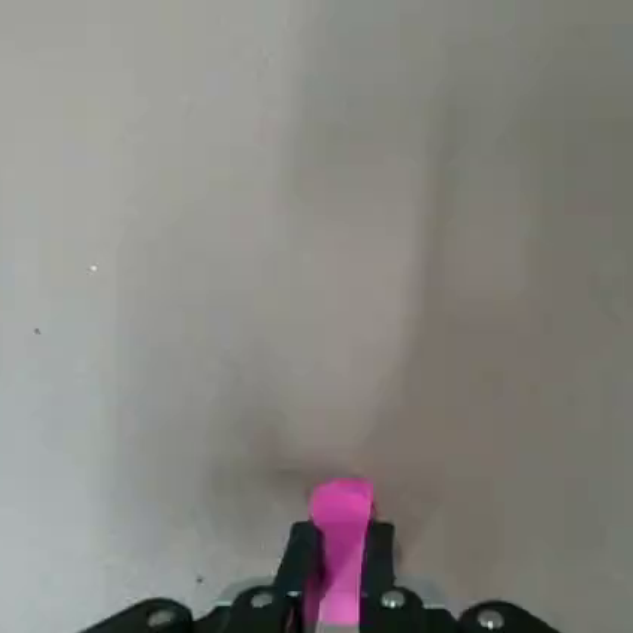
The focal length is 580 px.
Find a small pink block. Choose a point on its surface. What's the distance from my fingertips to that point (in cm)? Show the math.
Where the fingertips would meet: at (345, 554), depth ≈ 15.6 cm
Small pink block: at (341, 503), depth ≈ 15.2 cm
Forward = object depth - fingertip depth = 15.2 - 15.6 = -0.4 cm
Right of the fingertips ≈ -0.1 cm
Down from the fingertips ≈ -1.5 cm
Total distance = √(forward² + right² + down²) = √((-0.4)² + (-0.1)² + (-1.5)²) = 1.6 cm
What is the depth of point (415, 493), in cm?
16.4
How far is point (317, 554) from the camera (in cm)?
13.9
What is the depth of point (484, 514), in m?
0.164
